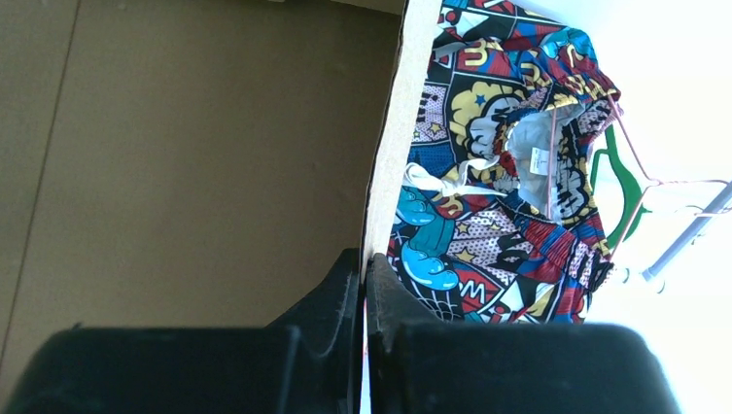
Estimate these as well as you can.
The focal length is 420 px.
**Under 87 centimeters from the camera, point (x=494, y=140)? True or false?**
true

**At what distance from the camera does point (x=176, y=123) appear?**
19.8 centimeters

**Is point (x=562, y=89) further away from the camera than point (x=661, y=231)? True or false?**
false

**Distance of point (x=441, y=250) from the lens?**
53.8 centimeters

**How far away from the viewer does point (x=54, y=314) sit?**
19.9 centimeters

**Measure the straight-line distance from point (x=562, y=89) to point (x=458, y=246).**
23.1 centimeters

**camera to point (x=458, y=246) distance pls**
53.5 centimeters

